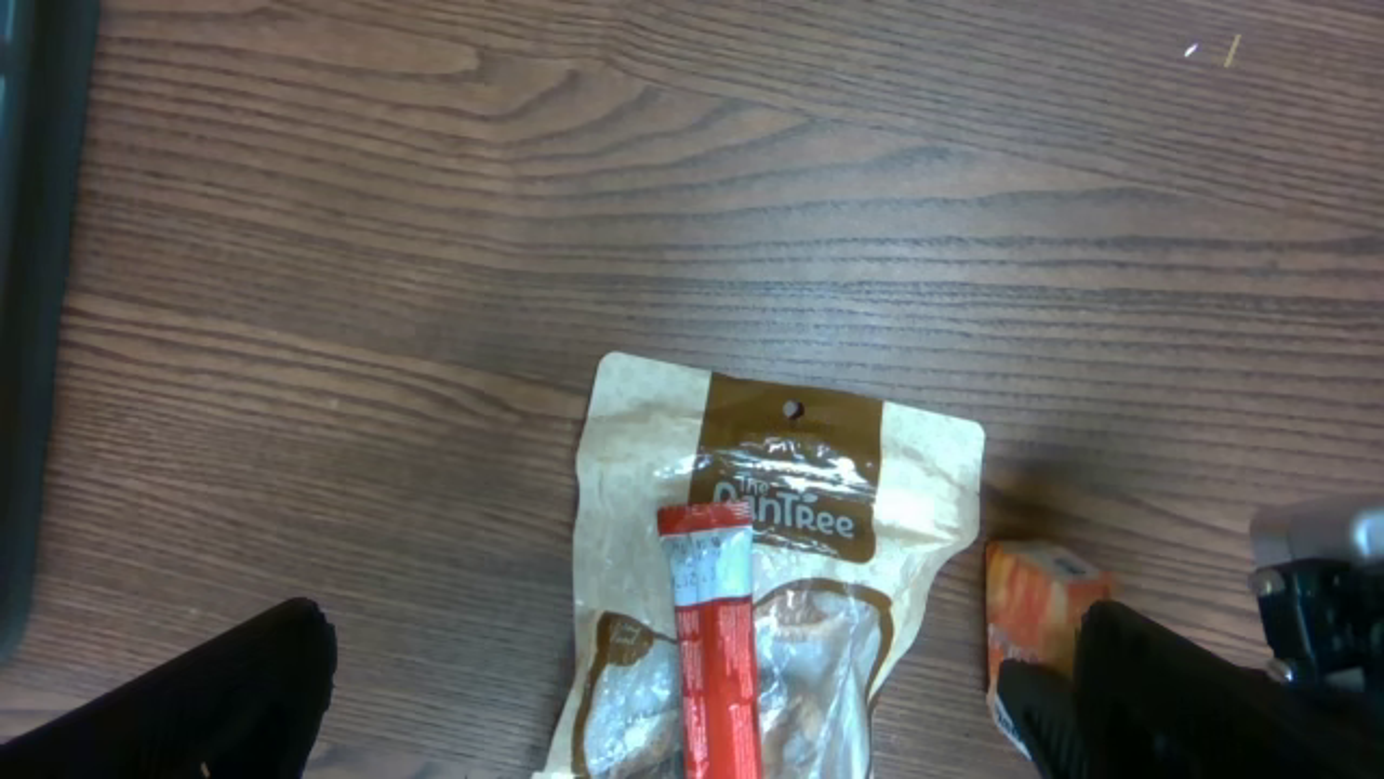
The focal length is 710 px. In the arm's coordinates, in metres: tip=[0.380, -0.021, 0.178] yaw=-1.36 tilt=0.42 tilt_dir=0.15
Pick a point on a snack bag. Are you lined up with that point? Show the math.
Snack bag: pixel (853, 468)
Spot straight below the gripper: (681, 467)
Error right in the picture ≈ 0.065 m
Error up in the picture ≈ -0.001 m
Picture right, in the arm's axes = (cos(yaw), sin(yaw)) = (cos(-1.36), sin(-1.36)) = (0.209, -0.978)
Picture up, in the arm's axes = (-sin(yaw), cos(yaw)) = (0.978, 0.209)
Move = error right * picture right + error up * picture up = 0.065 * (0.209, -0.978) + (-0.001) * (0.978, 0.209) = (0.013, -0.064) m
Goal = tip + move = (0.380, -0.021) + (0.013, -0.064) = (0.393, -0.085) m
Distance to move = sqrt(0.013^2 + (-0.064)^2) = 0.065 m
Lined up (within 0.02 m)? 0.065 >= 0.02, so no
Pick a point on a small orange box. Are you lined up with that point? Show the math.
Small orange box: pixel (1045, 585)
Spot straight below the gripper: (681, 467)
Error right in the picture ≈ 0.126 m
Error up in the picture ≈ -0.037 m
Picture right, in the arm's axes = (cos(yaw), sin(yaw)) = (cos(-1.36), sin(-1.36)) = (0.209, -0.978)
Picture up, in the arm's axes = (-sin(yaw), cos(yaw)) = (0.978, 0.209)
Move = error right * picture right + error up * picture up = 0.126 * (0.209, -0.978) + (-0.037) * (0.978, 0.209) = (-0.010, -0.131) m
Goal = tip + move = (0.380, -0.021) + (-0.010, -0.131) = (0.370, -0.152) m
Distance to move = sqrt((-0.010)^2 + (-0.131)^2) = 0.131 m
Lined up (within 0.02 m)? 0.131 >= 0.02, so no
